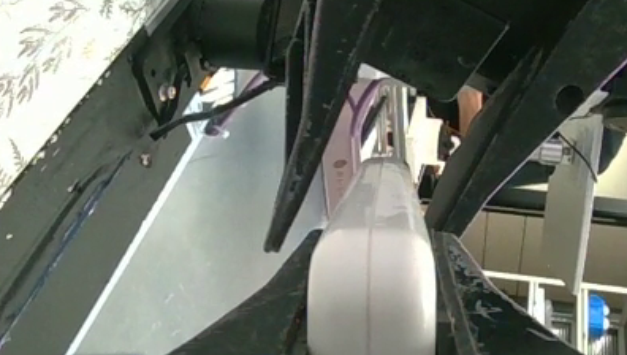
Give me the range from the camera to the spot at [301, 292]. Report lengths in inches. A rough figure will do. -> around 4 in
Figure out whether the spot at [315, 141] or the spot at [537, 338] is nearer the camera. -> the spot at [537, 338]
which of the spot at [402, 271] and the spot at [117, 48] does the camera see from farther away -> the spot at [117, 48]
What depth would a depth sensor at the camera report for the spot at [13, 57]? Report lengths in inches. A rough figure will do. -> around 16 in
Find out if the spot at [426, 351] is farther than 5 in from the camera
Yes or no? -> no
